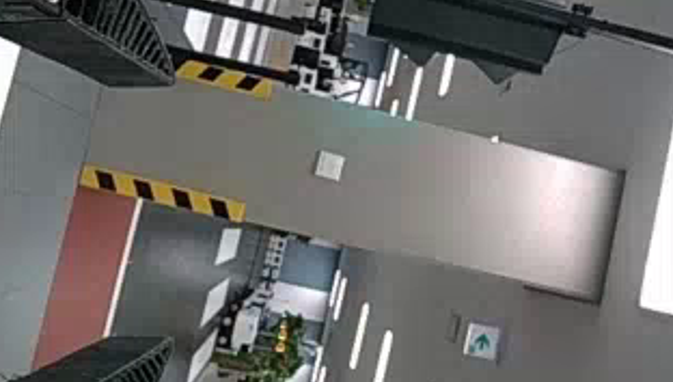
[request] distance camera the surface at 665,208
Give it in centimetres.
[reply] 207.5 cm
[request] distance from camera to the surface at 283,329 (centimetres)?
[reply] 774.1 cm
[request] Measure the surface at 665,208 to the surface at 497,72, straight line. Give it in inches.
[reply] 39.3 in
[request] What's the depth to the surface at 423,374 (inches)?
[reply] 181.6 in
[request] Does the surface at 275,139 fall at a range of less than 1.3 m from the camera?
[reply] No
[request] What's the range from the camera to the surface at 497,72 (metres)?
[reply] 1.984 m
